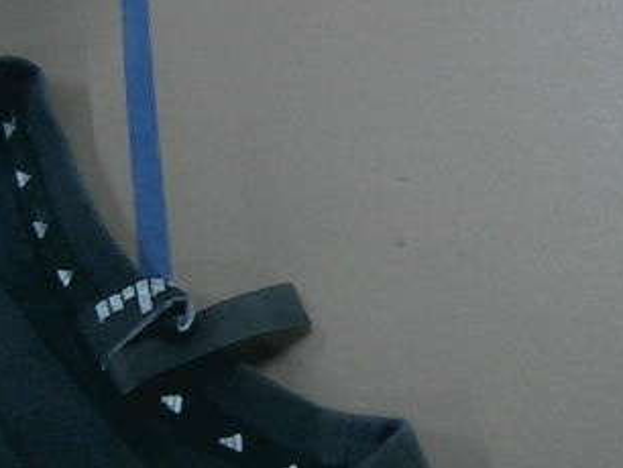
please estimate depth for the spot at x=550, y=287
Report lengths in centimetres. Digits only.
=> 25.3
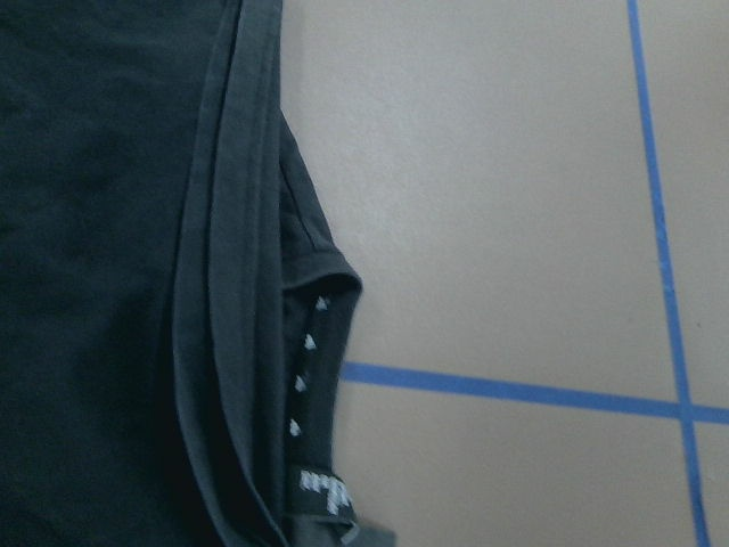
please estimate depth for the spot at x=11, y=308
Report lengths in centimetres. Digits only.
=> 22.2
